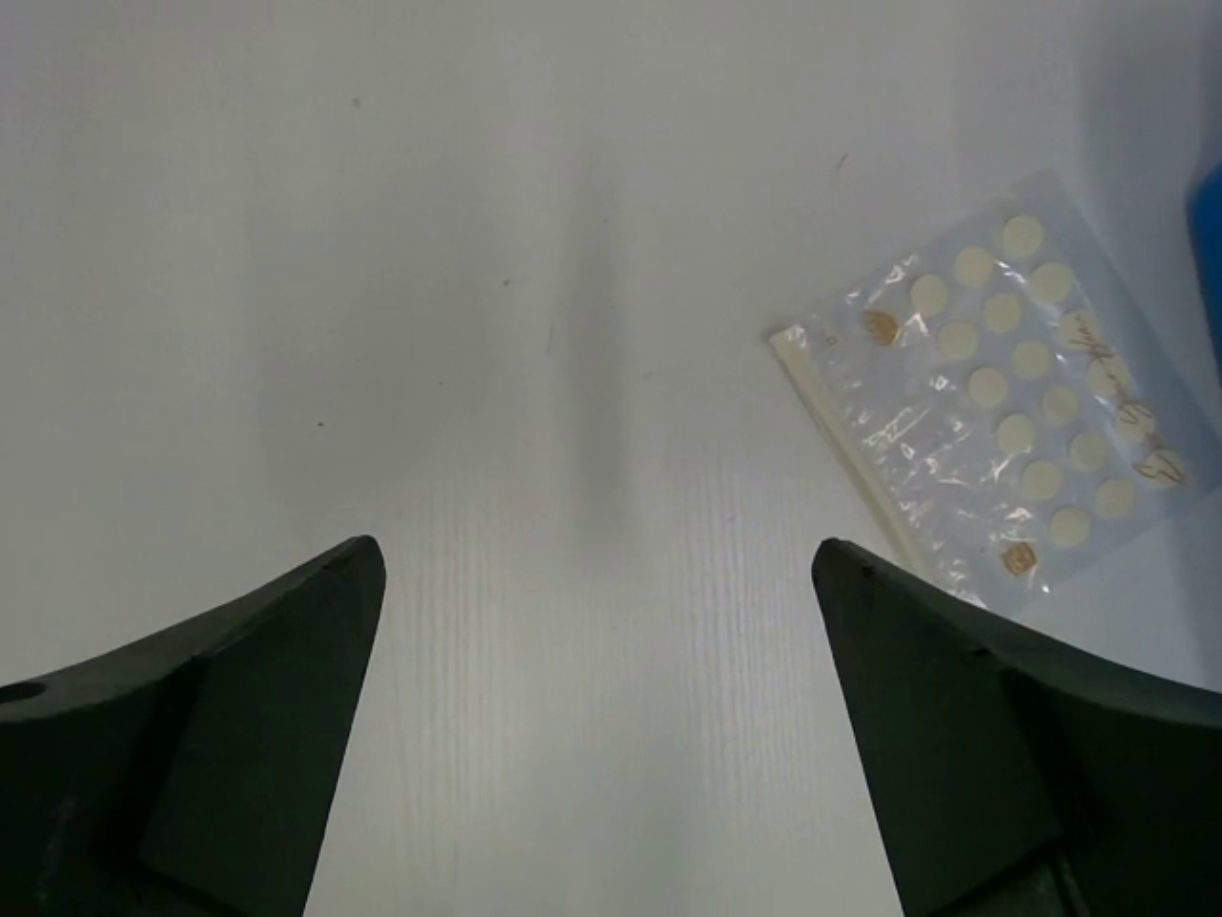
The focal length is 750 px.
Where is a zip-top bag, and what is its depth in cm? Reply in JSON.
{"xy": [1003, 402], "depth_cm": 33.9}
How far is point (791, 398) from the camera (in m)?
0.337
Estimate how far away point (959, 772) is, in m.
0.093
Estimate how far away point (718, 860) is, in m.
0.336
